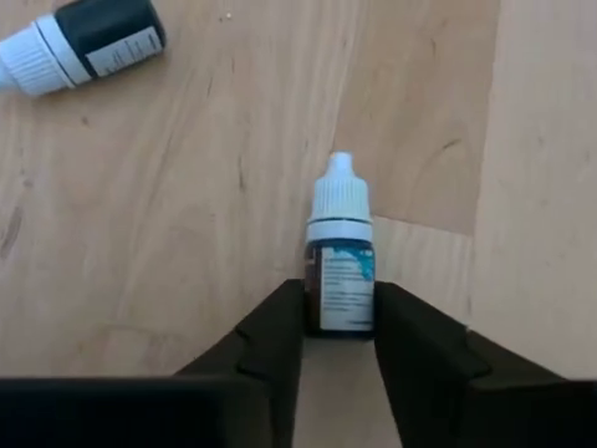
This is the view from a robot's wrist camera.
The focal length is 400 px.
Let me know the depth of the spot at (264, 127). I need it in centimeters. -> Somewhere near 11.9 centimeters.
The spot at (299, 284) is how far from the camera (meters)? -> Maybe 0.101 meters.
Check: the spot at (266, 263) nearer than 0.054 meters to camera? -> No
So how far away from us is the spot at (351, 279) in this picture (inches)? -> 3.6 inches or so.
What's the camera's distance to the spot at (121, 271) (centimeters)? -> 10.5 centimeters from the camera.
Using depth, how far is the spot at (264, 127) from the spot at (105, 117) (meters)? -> It comes to 0.045 meters.
